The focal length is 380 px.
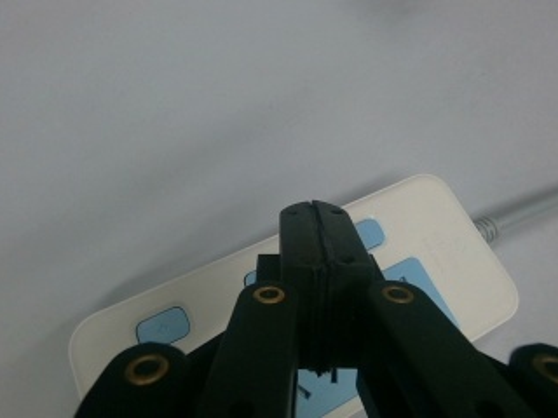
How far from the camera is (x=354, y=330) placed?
0.080 m

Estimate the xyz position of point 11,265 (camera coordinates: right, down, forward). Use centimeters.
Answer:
(-11.9, 2.5, 16.6)

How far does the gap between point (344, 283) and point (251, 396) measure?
0.035 m

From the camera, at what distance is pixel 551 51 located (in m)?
0.254

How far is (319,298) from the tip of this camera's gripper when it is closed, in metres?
0.036

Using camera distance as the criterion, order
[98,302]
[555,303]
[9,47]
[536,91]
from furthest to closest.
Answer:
[536,91] → [9,47] → [555,303] → [98,302]

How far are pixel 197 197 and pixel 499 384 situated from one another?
157 millimetres

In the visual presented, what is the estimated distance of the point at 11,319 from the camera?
0.520 ft

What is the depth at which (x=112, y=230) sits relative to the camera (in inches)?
6.96

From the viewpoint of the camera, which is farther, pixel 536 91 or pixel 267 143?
pixel 536 91

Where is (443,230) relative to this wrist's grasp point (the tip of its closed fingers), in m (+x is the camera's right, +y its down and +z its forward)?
(0.062, 0.002, 0.049)

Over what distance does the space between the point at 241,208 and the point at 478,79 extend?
17.2 cm

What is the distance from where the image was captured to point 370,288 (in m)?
0.075

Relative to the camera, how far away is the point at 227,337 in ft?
0.198

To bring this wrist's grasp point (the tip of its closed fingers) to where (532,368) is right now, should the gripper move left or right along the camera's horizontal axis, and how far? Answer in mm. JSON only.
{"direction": "right", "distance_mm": 30}

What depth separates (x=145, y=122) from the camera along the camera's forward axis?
0.200m

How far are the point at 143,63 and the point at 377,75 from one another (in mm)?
137

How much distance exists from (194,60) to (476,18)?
0.194 meters

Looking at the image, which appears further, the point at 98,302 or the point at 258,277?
the point at 98,302

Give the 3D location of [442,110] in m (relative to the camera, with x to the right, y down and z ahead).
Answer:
(0.097, -0.059, 0.225)

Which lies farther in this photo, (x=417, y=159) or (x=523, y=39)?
(x=523, y=39)

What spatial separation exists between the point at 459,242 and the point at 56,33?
24.1 centimetres

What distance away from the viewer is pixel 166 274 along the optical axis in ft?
0.566

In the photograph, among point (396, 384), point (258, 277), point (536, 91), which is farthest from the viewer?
point (536, 91)

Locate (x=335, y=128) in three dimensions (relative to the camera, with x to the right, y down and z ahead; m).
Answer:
(0.032, -0.045, 0.213)

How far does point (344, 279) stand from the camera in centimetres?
7.9

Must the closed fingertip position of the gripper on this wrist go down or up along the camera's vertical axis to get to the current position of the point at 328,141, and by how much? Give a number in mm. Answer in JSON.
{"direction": "up", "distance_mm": 44}
